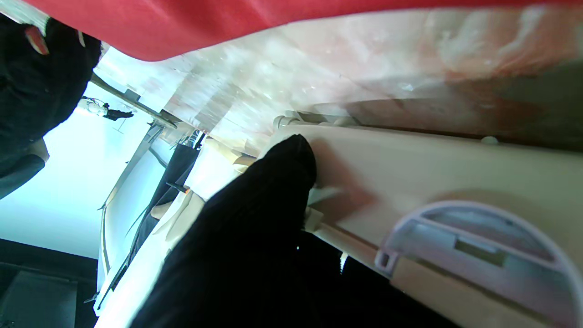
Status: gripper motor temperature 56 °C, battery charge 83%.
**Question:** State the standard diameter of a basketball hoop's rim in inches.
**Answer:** A standard basketball rim is 18 inches in diameter.

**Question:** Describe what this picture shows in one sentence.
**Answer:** A tilted close-up shows a dark gripper finger against a beige plastic-looking piece, with a shiny pinkish surface and something red above it and a bright room behind.

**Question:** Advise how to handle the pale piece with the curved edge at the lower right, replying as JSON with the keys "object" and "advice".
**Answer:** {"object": "pale piece with a curved edge", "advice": "Move slowly around it and avoid pressing hard on its thin curved rim."}

**Question:** What is the distance between the camera and pixel 419,252? Reply in plain English.
**Answer:** Measured from the camera, pixel 419,252 is 0.084 m away.

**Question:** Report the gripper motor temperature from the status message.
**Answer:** 56 °C

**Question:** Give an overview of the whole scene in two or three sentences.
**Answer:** The view is strongly tilted, with a dark gripper finger reaching across a beige piece in the foreground. A smooth red item runs along the top edge, next to a glossy, mottled pinkish surface. On the left, a bright indoor space with pale surfaces and dark objects can be seen.

